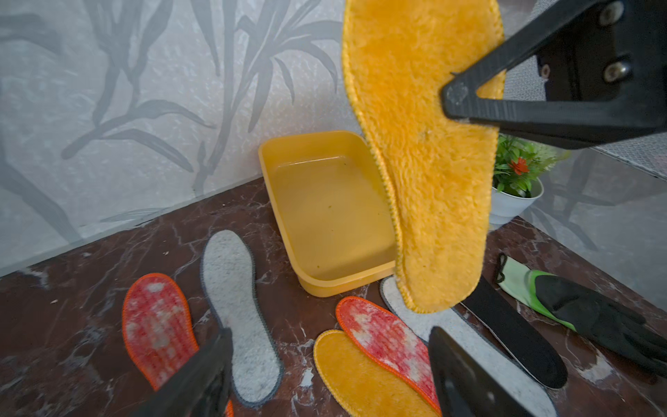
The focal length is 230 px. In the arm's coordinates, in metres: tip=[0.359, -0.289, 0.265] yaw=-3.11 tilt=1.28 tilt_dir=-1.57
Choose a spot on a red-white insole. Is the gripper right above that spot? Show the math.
Red-white insole: at (158, 332)
Where the gripper would land: below the picture
Offset right in the picture ≈ -0.206 m
Offset up in the picture ≈ 0.083 m
Picture right, in the arm's axes = (cos(yaw), sin(yaw)) = (cos(-3.11), sin(-3.11)) = (-1.000, -0.032)
Picture up, in the arm's axes = (-sin(yaw), cos(yaw)) = (0.032, -1.000)
Move = offset right * picture right + offset up * picture up = -0.206 * (-1.000, -0.032) + 0.083 * (0.032, -1.000) = (0.209, -0.076) m
Target = tip + move = (0.359, -0.289) + (0.209, -0.076) = (0.568, -0.365) m
Length of the move = sqrt(0.209^2 + (-0.076)^2) = 0.222 m
Lined up (within 0.02 m)? 0.222 >= 0.02, so no
